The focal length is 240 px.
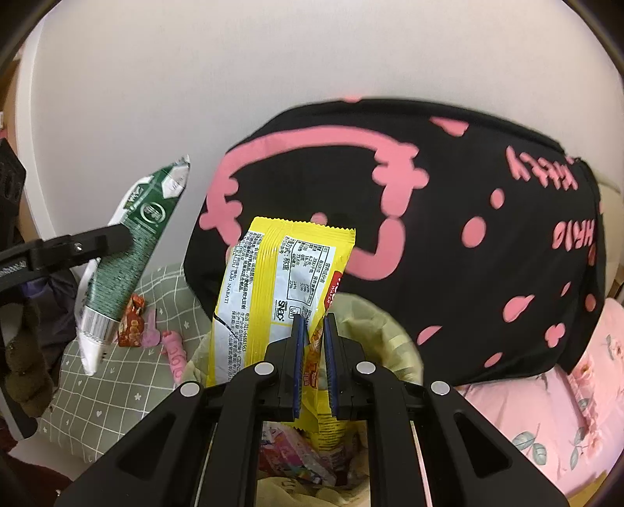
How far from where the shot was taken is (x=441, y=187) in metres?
0.262

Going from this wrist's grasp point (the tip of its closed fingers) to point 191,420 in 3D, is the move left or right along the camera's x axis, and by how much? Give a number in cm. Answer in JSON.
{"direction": "left", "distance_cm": 3.5}

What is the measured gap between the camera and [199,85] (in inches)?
10.91

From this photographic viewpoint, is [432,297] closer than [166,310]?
Yes

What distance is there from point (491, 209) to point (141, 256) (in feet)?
1.305

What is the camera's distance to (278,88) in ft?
0.972

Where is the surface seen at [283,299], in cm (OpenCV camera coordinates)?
(-1.5, 2.0, 12.5)

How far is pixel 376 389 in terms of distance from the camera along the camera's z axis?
6.7cm

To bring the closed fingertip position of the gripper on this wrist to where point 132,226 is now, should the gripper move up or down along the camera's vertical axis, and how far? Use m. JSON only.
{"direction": "up", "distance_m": 0.061}

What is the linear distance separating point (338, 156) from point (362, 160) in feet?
0.101

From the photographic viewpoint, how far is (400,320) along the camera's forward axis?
1.031 feet

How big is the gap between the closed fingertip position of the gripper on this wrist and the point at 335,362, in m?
0.046

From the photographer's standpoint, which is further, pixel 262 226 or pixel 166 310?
pixel 166 310

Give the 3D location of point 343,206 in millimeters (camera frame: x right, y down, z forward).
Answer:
(35, -64, 271)

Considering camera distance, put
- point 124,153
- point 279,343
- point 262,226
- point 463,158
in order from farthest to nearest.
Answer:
point 124,153
point 463,158
point 262,226
point 279,343

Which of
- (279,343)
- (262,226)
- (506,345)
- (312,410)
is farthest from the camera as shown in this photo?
(506,345)

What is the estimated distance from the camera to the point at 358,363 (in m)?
0.080

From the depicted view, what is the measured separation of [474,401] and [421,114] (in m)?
0.529

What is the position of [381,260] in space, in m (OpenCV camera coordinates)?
(0.083, -0.002, 0.282)

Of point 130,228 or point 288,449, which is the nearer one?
point 130,228

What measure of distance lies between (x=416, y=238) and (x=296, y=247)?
0.198 m

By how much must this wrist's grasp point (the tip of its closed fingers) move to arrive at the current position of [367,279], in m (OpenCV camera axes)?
(0.067, -0.015, 0.161)

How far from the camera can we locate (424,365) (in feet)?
1.183

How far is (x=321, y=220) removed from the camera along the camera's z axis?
0.902 ft

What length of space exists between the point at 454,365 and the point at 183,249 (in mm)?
584

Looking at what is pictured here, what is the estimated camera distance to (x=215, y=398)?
0.069 m

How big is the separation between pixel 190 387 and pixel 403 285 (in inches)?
10.89
